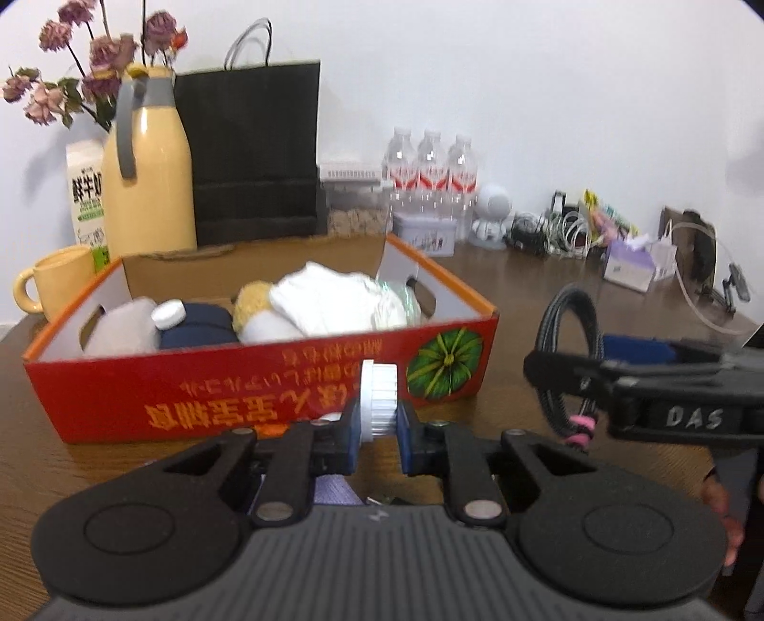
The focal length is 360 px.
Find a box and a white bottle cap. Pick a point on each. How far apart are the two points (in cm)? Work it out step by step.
Box: pixel (433, 236), depth: about 60.0 cm
White bottle cap: pixel (168, 313), depth: about 25.6 cm
Difference in the image plane: about 30.0 cm
Depth difference = 60.0 - 25.6 = 34.4 cm
Straight-line distance = sqrt(difference in the image plane^2 + depth difference^2) = sqrt(30.0^2 + 34.4^2) = 45.6 cm
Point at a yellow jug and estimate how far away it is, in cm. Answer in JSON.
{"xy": [147, 197], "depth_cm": 36.2}
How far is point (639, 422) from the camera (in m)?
0.108
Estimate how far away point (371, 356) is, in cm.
21.3
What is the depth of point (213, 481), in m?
0.064
